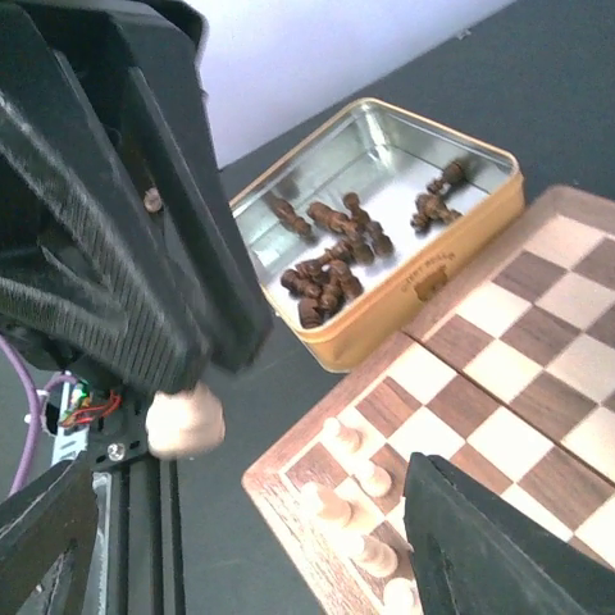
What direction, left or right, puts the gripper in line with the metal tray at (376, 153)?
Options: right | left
right
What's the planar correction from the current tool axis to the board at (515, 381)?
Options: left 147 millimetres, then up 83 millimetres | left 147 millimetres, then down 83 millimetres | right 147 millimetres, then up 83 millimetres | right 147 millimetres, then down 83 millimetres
right 147 millimetres, then down 83 millimetres
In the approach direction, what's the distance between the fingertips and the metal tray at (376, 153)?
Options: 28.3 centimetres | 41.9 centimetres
41.9 centimetres
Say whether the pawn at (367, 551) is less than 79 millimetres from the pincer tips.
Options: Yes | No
No
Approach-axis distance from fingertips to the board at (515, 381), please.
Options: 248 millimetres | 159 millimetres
159 millimetres
